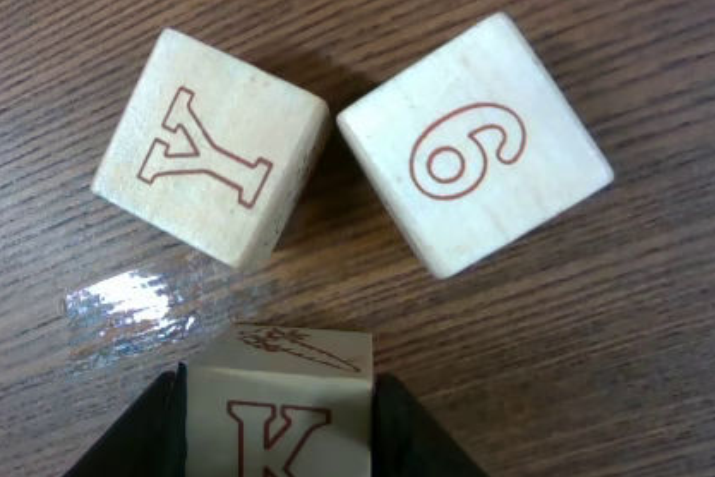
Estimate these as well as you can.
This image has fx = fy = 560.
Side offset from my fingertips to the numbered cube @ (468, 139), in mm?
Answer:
28 mm to the right
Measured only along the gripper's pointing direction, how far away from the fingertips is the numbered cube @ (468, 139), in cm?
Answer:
~0.7 cm
